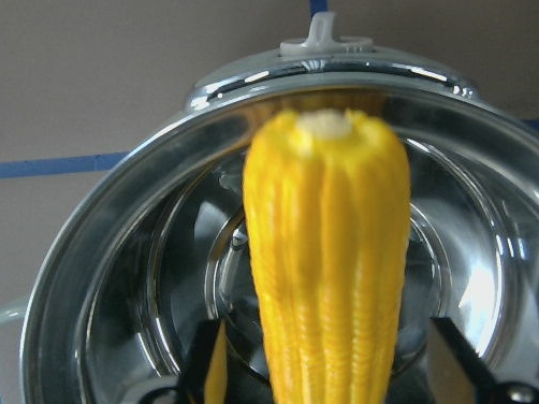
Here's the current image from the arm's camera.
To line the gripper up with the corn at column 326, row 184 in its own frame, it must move 5.4 cm up.
